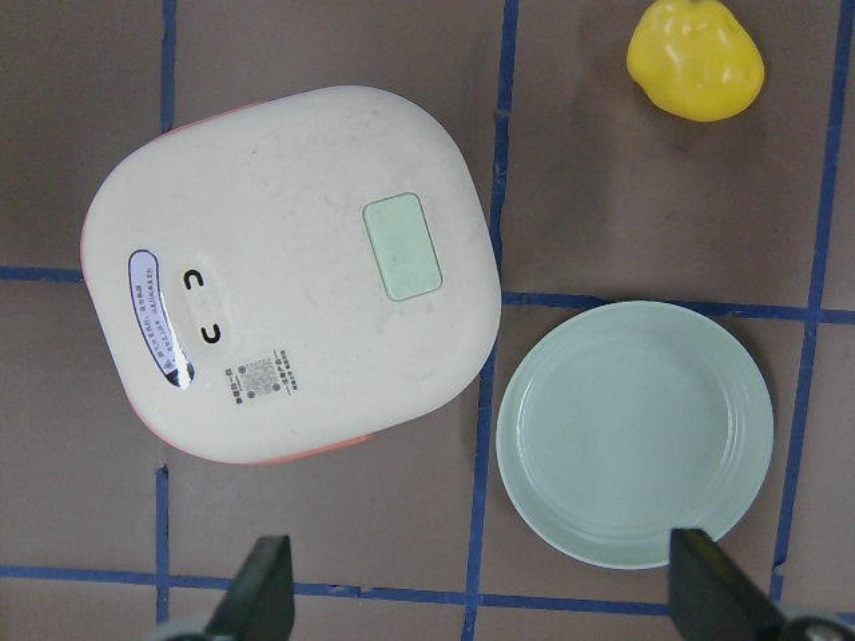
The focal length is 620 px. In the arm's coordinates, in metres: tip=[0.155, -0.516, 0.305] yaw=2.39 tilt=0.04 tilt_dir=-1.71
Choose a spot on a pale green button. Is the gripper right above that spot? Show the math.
Pale green button: pixel (398, 234)
Going straight down, the gripper lands at: (457, 373)
Error right in the image ≈ -0.027 m
Error up in the image ≈ 0.091 m
Image right, in the arm's axes = (cos(yaw), sin(yaw)) = (cos(2.39), sin(2.39)) = (-0.731, 0.683)
Image up, in the arm's axes = (-sin(yaw), cos(yaw)) = (-0.683, -0.731)
Move = error right * image right + error up * image up = -0.027 * (-0.731, 0.683) + 0.091 * (-0.683, -0.731) = (-0.042, -0.085) m
Target = tip + move = (0.155, -0.516) + (-0.042, -0.085) = (0.113, -0.601) m
Distance to move = sqrt((-0.042)^2 + (-0.085)^2) = 0.095 m
Lined up (within 0.02 m)? 0.095 >= 0.02, so no
